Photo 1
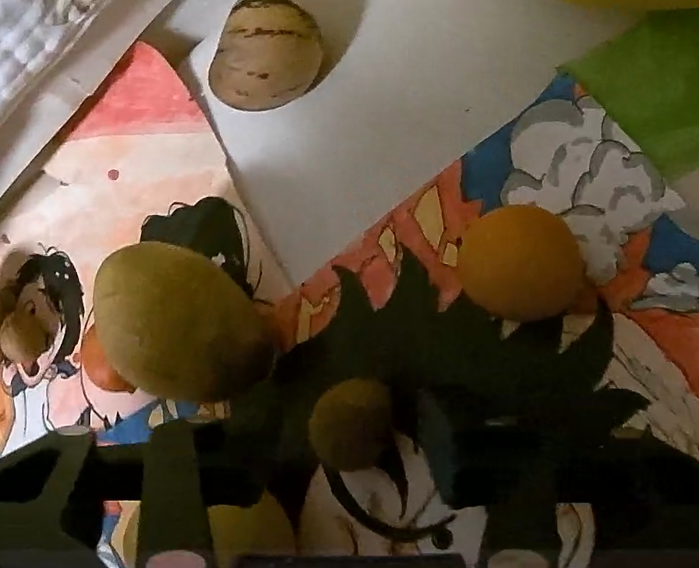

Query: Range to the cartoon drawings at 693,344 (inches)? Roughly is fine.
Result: Close to 6 inches.
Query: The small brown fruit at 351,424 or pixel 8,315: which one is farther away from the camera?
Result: The farther one is pixel 8,315.
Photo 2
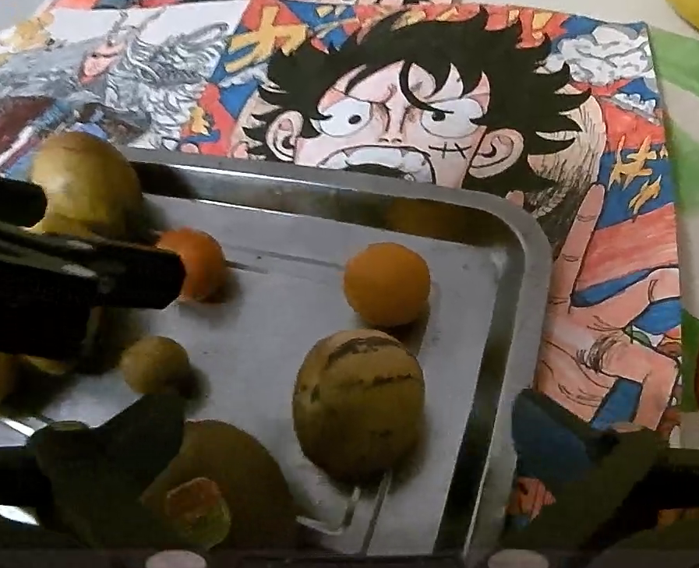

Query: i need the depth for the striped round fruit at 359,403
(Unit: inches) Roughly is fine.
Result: Its depth is about 7 inches.
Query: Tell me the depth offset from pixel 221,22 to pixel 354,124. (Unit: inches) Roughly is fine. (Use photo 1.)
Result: That's about -2 inches.
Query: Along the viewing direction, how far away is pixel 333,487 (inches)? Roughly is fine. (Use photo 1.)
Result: Around 8 inches.
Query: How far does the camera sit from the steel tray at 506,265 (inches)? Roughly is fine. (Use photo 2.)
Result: It's about 10 inches away.
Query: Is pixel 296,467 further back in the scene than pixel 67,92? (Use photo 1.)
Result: no
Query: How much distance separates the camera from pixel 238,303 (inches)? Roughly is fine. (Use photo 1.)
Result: I'd estimate 8 inches.
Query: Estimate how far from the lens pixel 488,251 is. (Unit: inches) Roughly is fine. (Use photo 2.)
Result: I'd estimate 10 inches.
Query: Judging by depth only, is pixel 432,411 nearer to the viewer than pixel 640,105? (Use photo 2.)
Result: yes
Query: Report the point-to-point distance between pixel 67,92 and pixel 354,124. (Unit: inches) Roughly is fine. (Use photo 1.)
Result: roughly 6 inches
